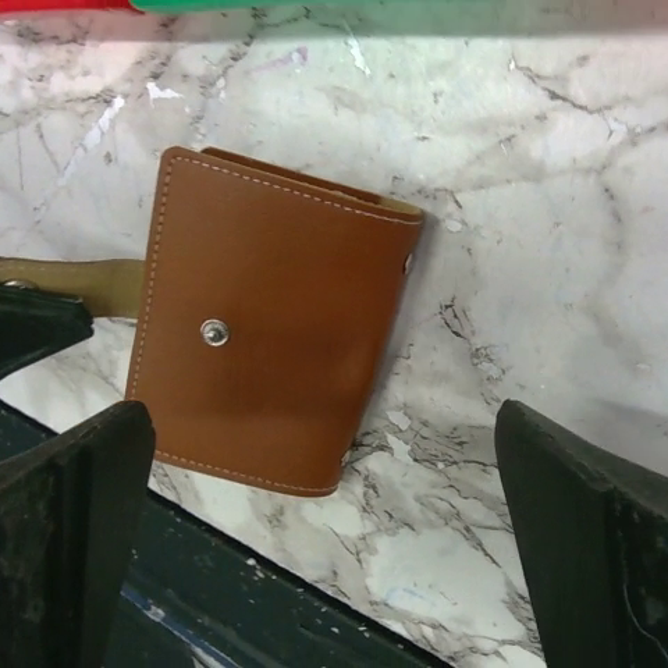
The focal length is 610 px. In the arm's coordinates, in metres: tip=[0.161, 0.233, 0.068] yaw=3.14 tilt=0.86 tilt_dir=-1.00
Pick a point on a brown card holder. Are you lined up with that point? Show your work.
Brown card holder: pixel (280, 249)
Spot straight below the gripper: (422, 367)
Offset right in the image ≈ -0.030 m
Offset up in the image ≈ 0.039 m
Image right, in the arm's axes = (cos(yaw), sin(yaw)) = (cos(3.14), sin(3.14)) = (-1.000, 0.002)
Image up, in the arm's axes = (-sin(yaw), cos(yaw)) = (-0.002, -1.000)
Move = offset right × image right + offset up × image up = -0.030 × (-1.000, 0.002) + 0.039 × (-0.002, -1.000) = (0.030, -0.039) m
New position = tip + move = (0.161, 0.233) + (0.030, -0.039) = (0.191, 0.194) m
Length of the move = √(0.030² + (-0.039)²) = 0.049 m
Lined up (within 0.02 m)? 0.049 ≥ 0.02, so no
